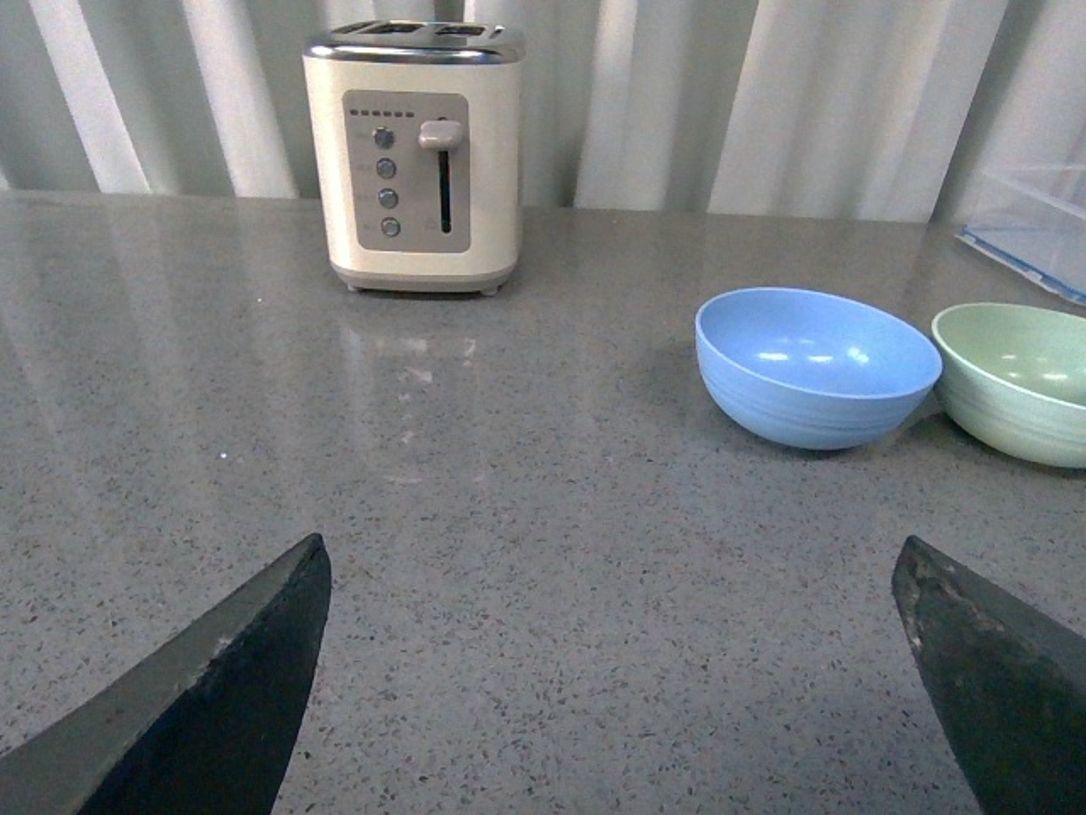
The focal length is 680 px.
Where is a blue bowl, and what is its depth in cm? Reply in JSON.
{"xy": [811, 369], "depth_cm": 43.3}
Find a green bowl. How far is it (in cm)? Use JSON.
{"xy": [1039, 357], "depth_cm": 43.4}
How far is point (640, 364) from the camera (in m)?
0.464
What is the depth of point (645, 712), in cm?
24.3
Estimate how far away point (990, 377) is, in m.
0.350
